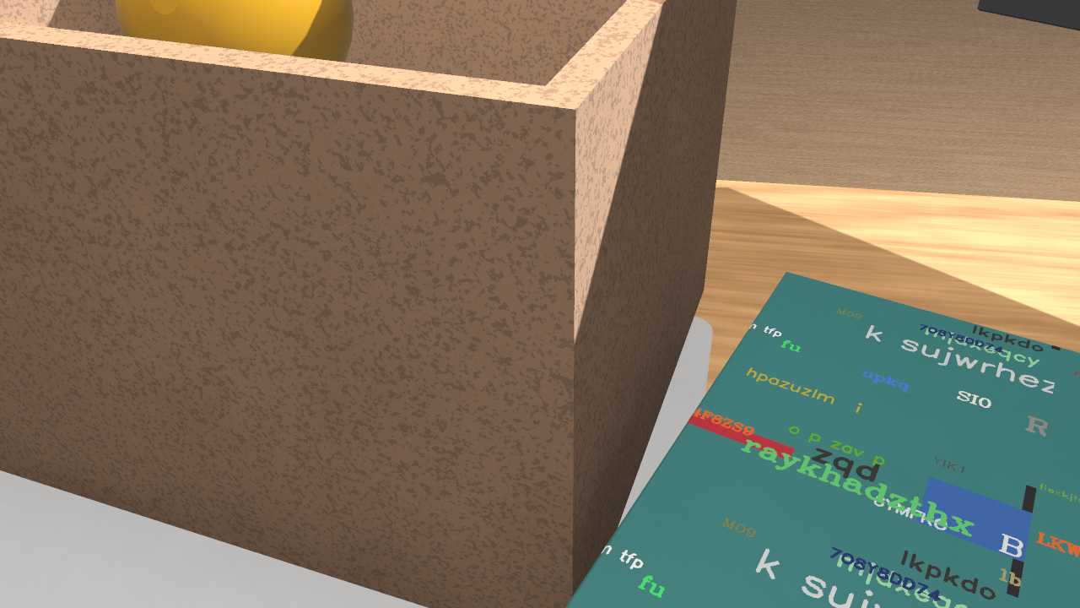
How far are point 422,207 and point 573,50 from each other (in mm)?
196

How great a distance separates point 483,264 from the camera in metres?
0.179

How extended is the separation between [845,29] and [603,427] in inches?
113.55

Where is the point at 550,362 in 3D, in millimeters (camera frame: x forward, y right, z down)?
(188, 2, 13)

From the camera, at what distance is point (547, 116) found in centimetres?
15.5

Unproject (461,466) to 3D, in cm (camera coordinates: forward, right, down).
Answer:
(22.0, -2.0, 4.2)

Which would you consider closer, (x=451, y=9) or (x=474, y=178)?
(x=474, y=178)

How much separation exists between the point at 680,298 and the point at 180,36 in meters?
0.197

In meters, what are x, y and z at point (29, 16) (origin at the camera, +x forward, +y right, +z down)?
(0.365, -0.220, -0.124)

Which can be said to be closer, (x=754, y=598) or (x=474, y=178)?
(x=474, y=178)

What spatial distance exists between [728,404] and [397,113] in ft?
0.474

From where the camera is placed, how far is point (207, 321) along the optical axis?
8.76 inches

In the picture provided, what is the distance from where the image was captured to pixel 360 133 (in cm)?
17.1

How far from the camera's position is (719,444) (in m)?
0.246

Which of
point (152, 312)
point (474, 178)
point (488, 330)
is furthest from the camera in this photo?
point (152, 312)

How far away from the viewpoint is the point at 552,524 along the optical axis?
220 mm

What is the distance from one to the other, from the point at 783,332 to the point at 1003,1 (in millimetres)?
240

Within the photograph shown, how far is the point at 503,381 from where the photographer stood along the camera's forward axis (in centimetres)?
19.7

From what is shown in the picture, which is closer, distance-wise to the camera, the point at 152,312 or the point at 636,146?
the point at 636,146

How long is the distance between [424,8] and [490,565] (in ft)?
0.778

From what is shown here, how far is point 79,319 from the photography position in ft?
0.796

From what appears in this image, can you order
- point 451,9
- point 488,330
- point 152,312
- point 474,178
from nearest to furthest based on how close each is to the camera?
point 474,178 → point 488,330 → point 152,312 → point 451,9

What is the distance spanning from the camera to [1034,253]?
1.391 ft
